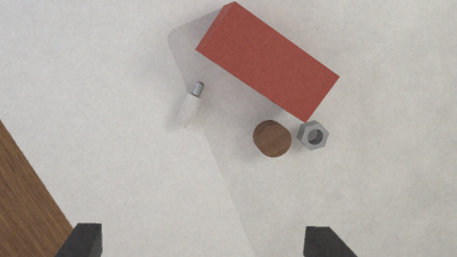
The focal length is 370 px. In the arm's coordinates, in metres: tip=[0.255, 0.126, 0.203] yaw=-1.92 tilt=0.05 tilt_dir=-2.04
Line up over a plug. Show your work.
Plug: pixel (190, 105)
Spot straight below the gripper: (172, 102)
Error right in the picture ≈ 0.016 m
Error up in the picture ≈ 0.000 m
Picture right, in the arm's axes = (cos(yaw), sin(yaw)) = (cos(-1.92), sin(-1.92)) = (-0.342, -0.940)
Picture up, in the arm's axes = (-sin(yaw), cos(yaw)) = (0.940, -0.342)
Move = error right × picture right + error up × picture up = 0.016 × (-0.342, -0.940) + 0.000 × (0.940, -0.342) = (-0.005, -0.015) m
Target = tip + move = (0.255, 0.126) + (-0.005, -0.015) = (0.250, 0.111) m
Distance to move = √((-0.005)² + (-0.015)²) = 0.016 m
Lined up already (within 0.02 m)? 0.016 < 0.02, so yes
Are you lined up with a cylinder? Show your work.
Cylinder: pixel (272, 138)
Spot straight below the gripper: (172, 102)
Error right in the picture ≈ 0.096 m
Error up in the picture ≈ -0.031 m
Picture right, in the arm's axes = (cos(yaw), sin(yaw)) = (cos(-1.92), sin(-1.92)) = (-0.342, -0.940)
Picture up, in the arm's axes = (-sin(yaw), cos(yaw)) = (0.940, -0.342)
Move = error right × picture right + error up × picture up = 0.096 × (-0.342, -0.940) + (-0.031) × (0.940, -0.342) = (-0.062, -0.080) m
Target = tip + move = (0.255, 0.126) + (-0.062, -0.080) = (0.193, 0.046) m
Distance to move = √((-0.062)² + (-0.080)²) = 0.101 m
Lined up (within 0.02 m)? 0.101 ≥ 0.02, so no
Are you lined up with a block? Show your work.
Block: pixel (266, 60)
Spot straight below the gripper: (172, 102)
Error right in the picture ≈ 0.077 m
Error up in the picture ≈ 0.046 m
Picture right, in the arm's axes = (cos(yaw), sin(yaw)) = (cos(-1.92), sin(-1.92)) = (-0.342, -0.940)
Picture up, in the arm's axes = (-sin(yaw), cos(yaw)) = (0.940, -0.342)
Move = error right × picture right + error up × picture up = 0.077 × (-0.342, -0.940) + 0.046 × (0.940, -0.342) = (0.017, -0.088) m
Target = tip + move = (0.255, 0.126) + (0.017, -0.088) = (0.272, 0.038) m
Distance to move = √(0.017² + (-0.088)²) = 0.090 m
Lined up (within 0.02 m)? 0.090 ≥ 0.02, so no
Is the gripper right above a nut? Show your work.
Nut: pixel (319, 138)
Spot straight below the gripper: (172, 102)
Error right in the picture ≈ 0.150 m
Error up in the picture ≈ -0.035 m
Picture right, in the arm's axes = (cos(yaw), sin(yaw)) = (cos(-1.92), sin(-1.92)) = (-0.342, -0.940)
Picture up, in the arm's axes = (-sin(yaw), cos(yaw)) = (0.940, -0.342)
Move = error right × picture right + error up × picture up = 0.150 × (-0.342, -0.940) + (-0.035) × (0.940, -0.342) = (-0.084, -0.129) m
Target = tip + move = (0.255, 0.126) + (-0.084, -0.129) = (0.171, -0.003) m
Distance to move = √((-0.084)² + (-0.129)²) = 0.154 m
Lined up (within 0.02 m)? 0.154 ≥ 0.02, so no
